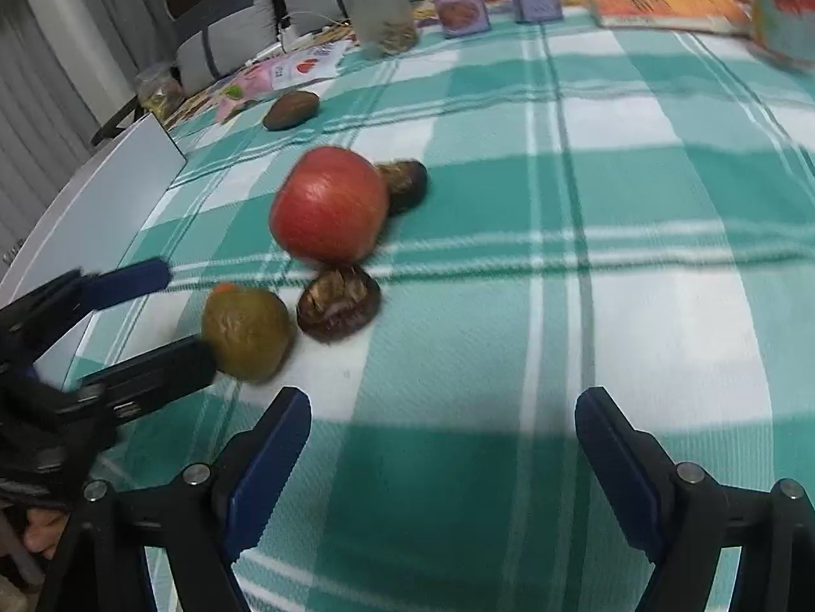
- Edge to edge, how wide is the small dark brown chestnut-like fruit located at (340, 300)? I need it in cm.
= 4.3
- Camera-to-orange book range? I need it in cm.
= 34.7
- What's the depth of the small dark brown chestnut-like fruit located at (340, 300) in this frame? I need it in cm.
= 18.3
